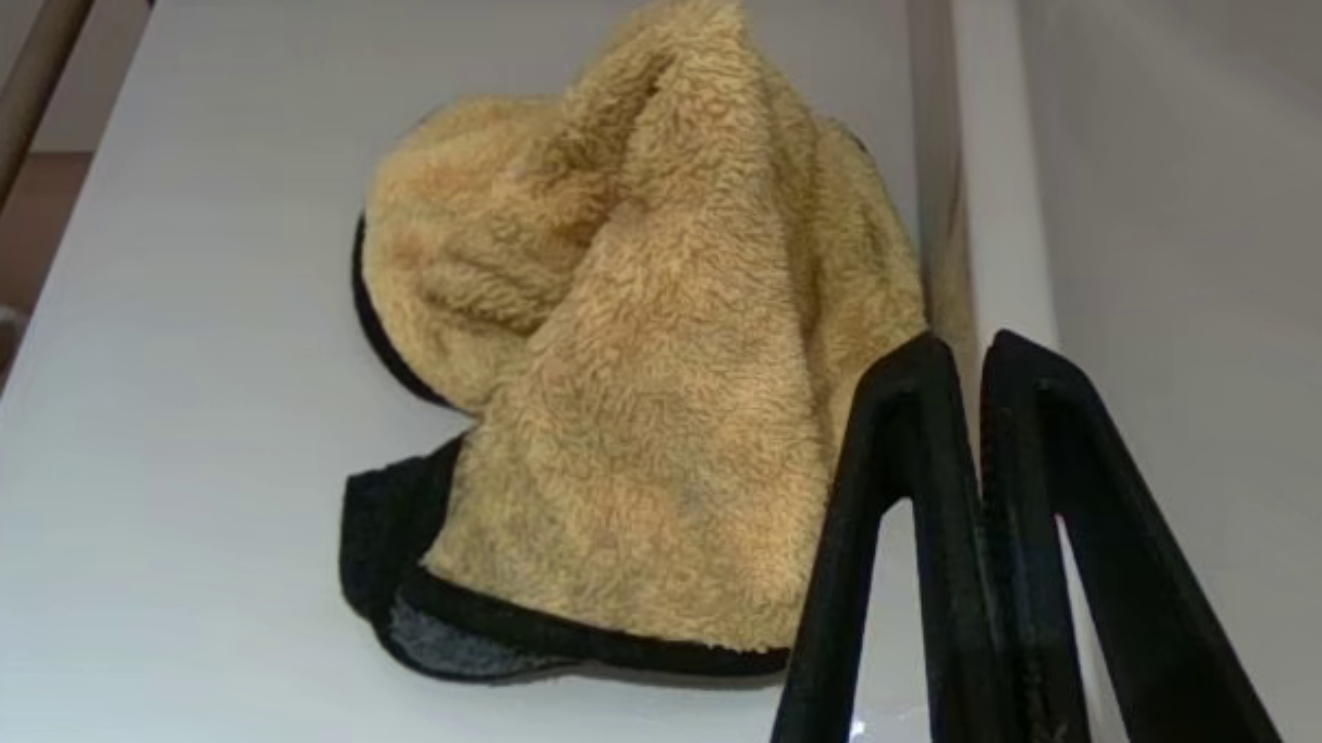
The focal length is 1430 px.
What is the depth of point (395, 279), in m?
0.326
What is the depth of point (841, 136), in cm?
34.4
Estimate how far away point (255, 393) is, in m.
0.340
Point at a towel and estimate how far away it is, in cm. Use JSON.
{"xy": [632, 258], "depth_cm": 26.4}
